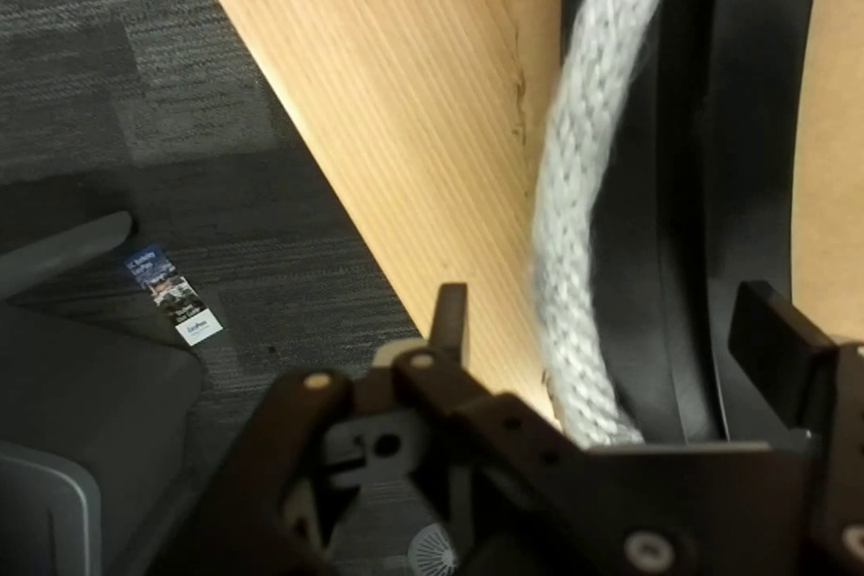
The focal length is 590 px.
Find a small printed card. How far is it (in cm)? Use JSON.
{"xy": [158, 277], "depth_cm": 121.3}
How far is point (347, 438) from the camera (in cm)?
10.8
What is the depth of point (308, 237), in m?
1.176
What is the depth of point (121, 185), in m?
1.150
